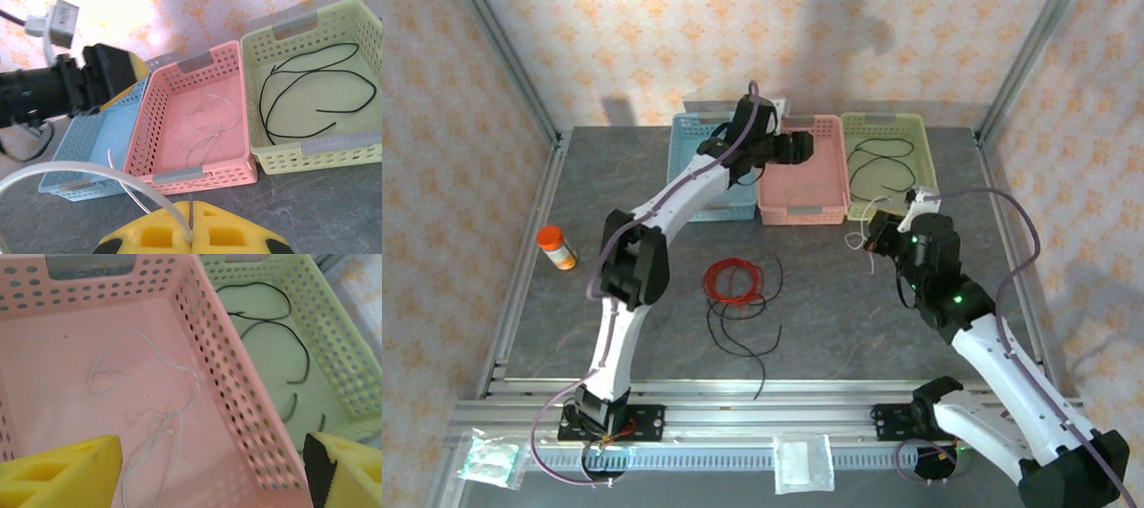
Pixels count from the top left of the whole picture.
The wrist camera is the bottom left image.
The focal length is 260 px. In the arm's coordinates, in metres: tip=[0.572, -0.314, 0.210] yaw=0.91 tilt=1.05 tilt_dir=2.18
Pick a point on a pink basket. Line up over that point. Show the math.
Pink basket: pixel (217, 357)
Spot straight below the gripper: (121, 479)
Offset right in the picture ≈ 0.074 m
Offset up in the picture ≈ 0.121 m
Picture right, in the arm's axes = (cos(yaw), sin(yaw)) = (cos(0.91), sin(0.91)) = (0.614, 0.790)
Picture up, in the arm's axes = (-sin(yaw), cos(yaw)) = (-0.790, 0.614)
Move = offset right · picture right + offset up · picture up = 0.074 · (0.614, 0.790) + 0.121 · (-0.790, 0.614) = (-0.050, 0.133) m
Goal = tip + move = (0.572, -0.314) + (-0.050, 0.133) = (0.522, -0.181) m
Distance to move = √((-0.050)² + 0.133²) = 0.142 m
Lined up already (within 0.02 m)? 0.142 ≥ 0.02, so no
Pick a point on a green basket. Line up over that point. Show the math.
Green basket: pixel (342, 357)
Spot straight below the gripper: (121, 479)
Offset right in the picture ≈ 0.283 m
Offset up in the picture ≈ 0.169 m
Picture right, in the arm's axes = (cos(yaw), sin(yaw)) = (cos(0.91), sin(0.91)) = (0.614, 0.790)
Picture up, in the arm's axes = (-sin(yaw), cos(yaw)) = (-0.790, 0.614)
Move = offset right · picture right + offset up · picture up = 0.283 · (0.614, 0.790) + 0.169 · (-0.790, 0.614) = (0.040, 0.327) m
Goal = tip + move = (0.572, -0.314) + (0.040, 0.327) = (0.612, 0.013) m
Distance to move = √(0.040² + 0.327²) = 0.329 m
Lined up already (within 0.02 m)? 0.329 ≥ 0.02, so no
